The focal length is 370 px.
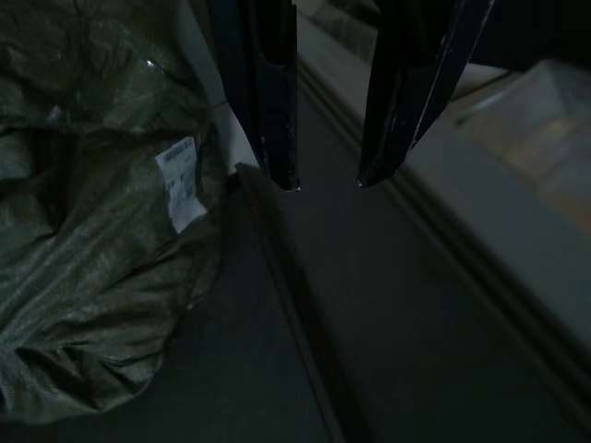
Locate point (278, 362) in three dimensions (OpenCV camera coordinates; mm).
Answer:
(-27, 196, 531)

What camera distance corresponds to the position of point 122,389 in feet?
1.59

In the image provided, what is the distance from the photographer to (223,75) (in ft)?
0.24

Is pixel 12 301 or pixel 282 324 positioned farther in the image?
pixel 282 324

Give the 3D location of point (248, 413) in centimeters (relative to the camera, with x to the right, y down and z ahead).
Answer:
(-6.5, 25.5, 49.5)

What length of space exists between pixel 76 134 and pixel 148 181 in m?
0.09

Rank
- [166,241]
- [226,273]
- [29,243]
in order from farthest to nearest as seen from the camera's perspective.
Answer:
[226,273], [166,241], [29,243]

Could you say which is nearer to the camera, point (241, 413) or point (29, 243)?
point (29, 243)

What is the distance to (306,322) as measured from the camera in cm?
56.7

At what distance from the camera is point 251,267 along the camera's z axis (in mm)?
650

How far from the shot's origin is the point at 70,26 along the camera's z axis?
0.37m

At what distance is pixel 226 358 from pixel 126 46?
438mm

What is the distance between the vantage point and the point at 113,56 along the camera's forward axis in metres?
0.40

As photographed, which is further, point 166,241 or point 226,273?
point 226,273

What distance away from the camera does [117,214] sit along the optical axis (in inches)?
15.46

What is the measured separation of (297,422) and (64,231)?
0.36m

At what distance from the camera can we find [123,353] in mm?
471

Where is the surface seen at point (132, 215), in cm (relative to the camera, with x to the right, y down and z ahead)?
(-18.4, -1.3, 40.8)

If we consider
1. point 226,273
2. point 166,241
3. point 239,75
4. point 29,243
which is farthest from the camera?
point 226,273

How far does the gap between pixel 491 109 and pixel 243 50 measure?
110.1 centimetres

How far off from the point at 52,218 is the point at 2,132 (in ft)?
0.27

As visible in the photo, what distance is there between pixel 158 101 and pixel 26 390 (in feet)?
1.25

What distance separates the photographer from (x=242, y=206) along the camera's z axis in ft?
2.44
